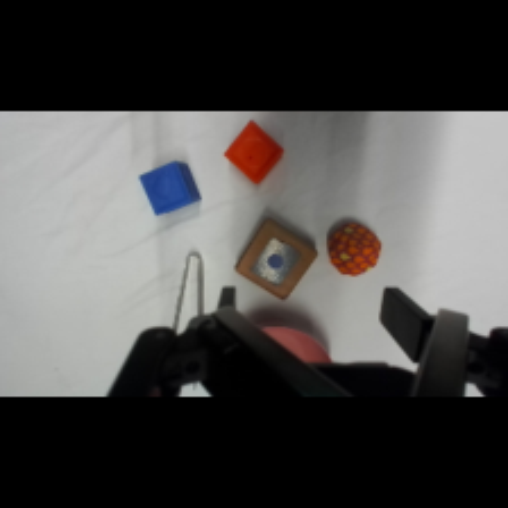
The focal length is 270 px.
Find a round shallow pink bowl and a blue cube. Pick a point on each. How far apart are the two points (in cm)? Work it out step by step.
Round shallow pink bowl: pixel (305, 348), depth ≈ 44.5 cm
Blue cube: pixel (171, 187), depth ≈ 36.1 cm
Gap across the image ≈ 30.8 cm
Depth gap = 44.5 - 36.1 = 8.4 cm
Total distance = √(gap across the image² + depth gap²) = √(30.8² + 8.4²) = 31.9 cm
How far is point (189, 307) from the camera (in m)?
0.452
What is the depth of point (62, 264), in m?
0.447
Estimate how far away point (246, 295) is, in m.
0.442
